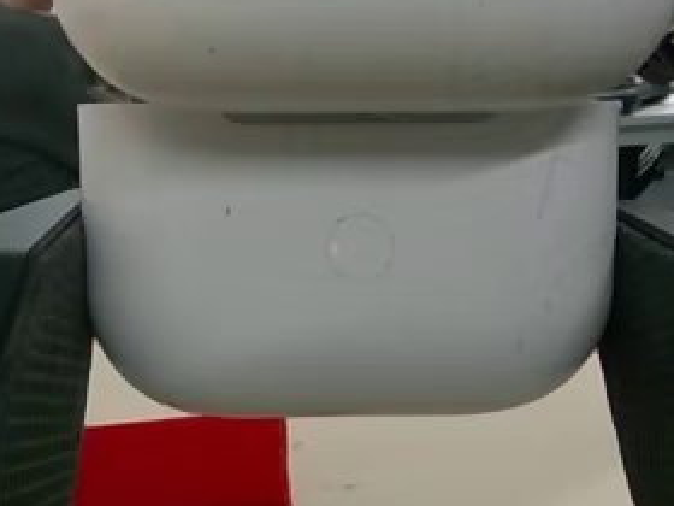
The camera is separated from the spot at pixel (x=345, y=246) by 0.08 metres.
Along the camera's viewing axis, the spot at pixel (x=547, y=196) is 0.08 metres out.
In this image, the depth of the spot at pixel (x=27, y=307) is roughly 0.07 metres.
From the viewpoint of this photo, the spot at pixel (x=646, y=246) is 0.09 metres away.
